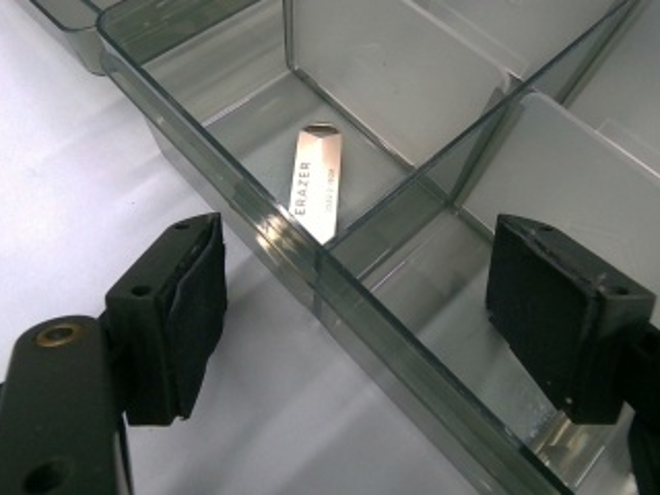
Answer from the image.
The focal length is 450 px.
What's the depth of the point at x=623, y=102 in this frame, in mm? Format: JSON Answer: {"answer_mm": 115}
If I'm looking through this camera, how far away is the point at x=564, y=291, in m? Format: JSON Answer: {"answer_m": 0.067}
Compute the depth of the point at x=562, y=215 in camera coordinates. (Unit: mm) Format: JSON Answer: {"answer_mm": 90}
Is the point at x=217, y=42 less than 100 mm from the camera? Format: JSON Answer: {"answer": false}
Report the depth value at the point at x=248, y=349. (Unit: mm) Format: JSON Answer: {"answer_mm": 101}
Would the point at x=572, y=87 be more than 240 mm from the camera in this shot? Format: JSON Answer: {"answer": false}
